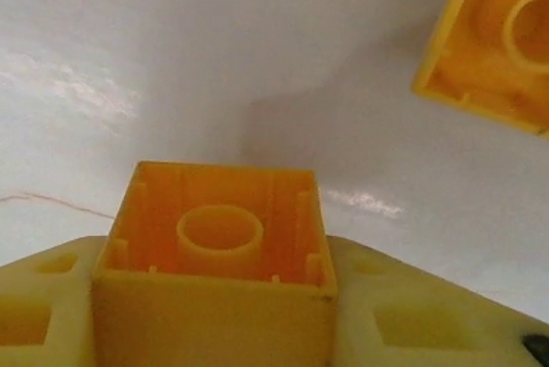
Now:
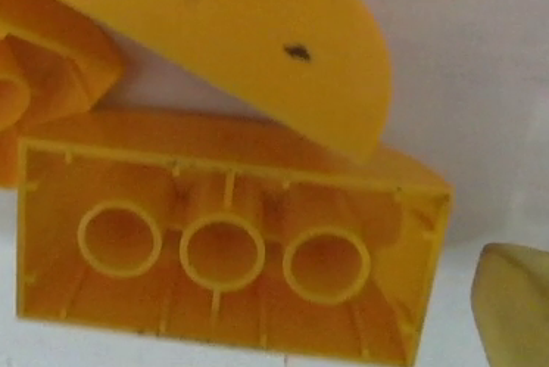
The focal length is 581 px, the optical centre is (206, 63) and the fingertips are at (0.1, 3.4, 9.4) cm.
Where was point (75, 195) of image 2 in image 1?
out of view
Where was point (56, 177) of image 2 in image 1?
out of view
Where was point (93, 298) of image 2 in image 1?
[492, 90]
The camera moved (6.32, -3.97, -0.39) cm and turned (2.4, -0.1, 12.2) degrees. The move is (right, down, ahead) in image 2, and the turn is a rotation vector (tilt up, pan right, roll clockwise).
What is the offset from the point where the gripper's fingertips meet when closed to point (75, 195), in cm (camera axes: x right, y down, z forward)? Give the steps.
In image 1: out of view, so can't triangulate
Depth by eye ≈ 9.2 cm
Right of the camera = (x - centre x) · depth / focal length = (75 - 206) · 9.2 / 581 = -2.1 cm
Down from the camera = (y - centre y) · depth / focal length = (195 - 63) · 9.2 / 581 = 2.1 cm
Offset = (right, down, depth) - fingertips = (-2.1, 2.1, 9.2) - (0.1, 3.4, 9.4) = (-2.2, -1.3, -0.2) cm
Is that point where the fingertips would close? maybe
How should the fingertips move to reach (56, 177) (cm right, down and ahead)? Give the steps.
In image 1: out of view, so can't triangulate
Depth by eye ≈ 8.9 cm
Right of the camera = (x - centre x) · depth / focal length = (56 - 206) · 8.9 / 581 = -2.3 cm
Down from the camera = (y - centre y) · depth / focal length = (177 - 63) · 8.9 / 581 = 1.7 cm
Offset = (right, down, depth) - fingertips = (-2.3, 1.7, 8.9) - (0.1, 3.4, 9.4) = (-2.4, -1.7, -0.5) cm
Is that point where the fingertips would close? maybe
